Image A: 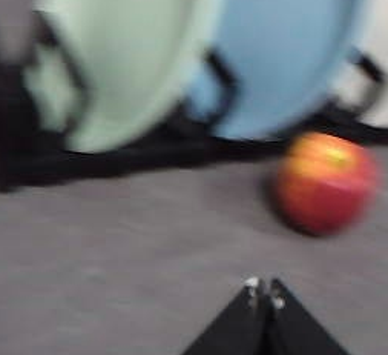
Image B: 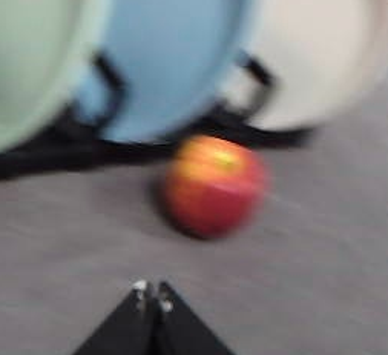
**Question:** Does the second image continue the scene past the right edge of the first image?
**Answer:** yes

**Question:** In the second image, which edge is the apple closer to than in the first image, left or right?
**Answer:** left

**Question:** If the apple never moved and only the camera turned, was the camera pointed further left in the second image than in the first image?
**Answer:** no

